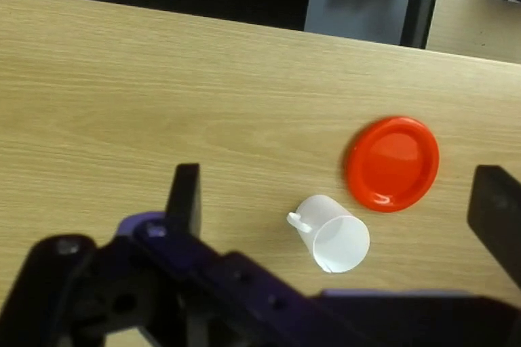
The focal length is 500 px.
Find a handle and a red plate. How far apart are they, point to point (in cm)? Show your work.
Handle: pixel (292, 217), depth ≈ 62.2 cm
Red plate: pixel (392, 162), depth ≈ 67.7 cm
Gap across the image ≈ 15.4 cm
Depth gap = 67.7 − 62.2 = 5.5 cm
Distance = √(gap across the image² + depth gap²) = √(15.4² + 5.5²) = 16.4 cm
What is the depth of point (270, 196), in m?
0.66
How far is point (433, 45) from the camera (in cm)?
80.6
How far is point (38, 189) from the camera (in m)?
0.60
